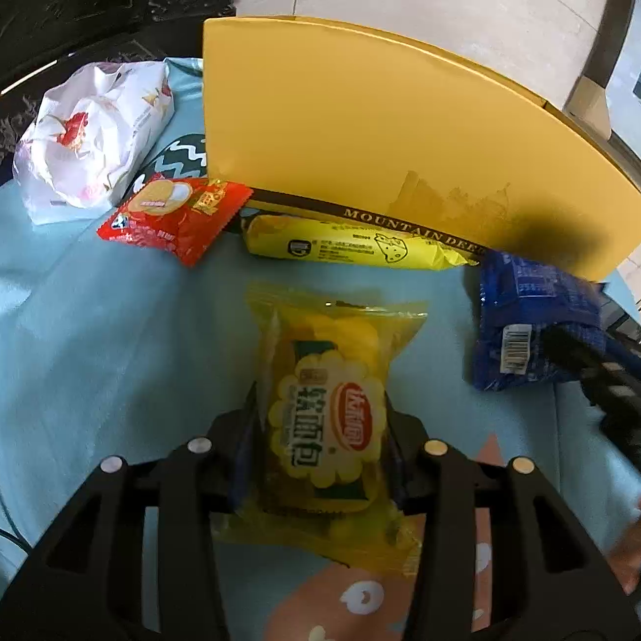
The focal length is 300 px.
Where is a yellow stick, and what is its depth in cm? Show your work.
Location: (353, 244)
Edge pixels: (356, 264), (359, 224)
Apparent span = √((359 − 356)² + (264 − 224)²) = 40 px
Real span ≈ 2.1 cm
Distance = focal length × real span / apparent span = 300 × 2.1 / 40 = 15.8 cm
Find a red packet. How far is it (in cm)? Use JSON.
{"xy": [173, 216], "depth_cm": 14.0}
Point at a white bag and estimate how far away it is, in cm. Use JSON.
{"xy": [93, 142], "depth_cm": 14.6}
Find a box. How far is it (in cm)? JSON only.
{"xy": [389, 148], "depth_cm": 13.3}
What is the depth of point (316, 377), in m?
0.085
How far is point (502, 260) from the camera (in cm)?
15.0
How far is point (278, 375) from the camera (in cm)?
8.8
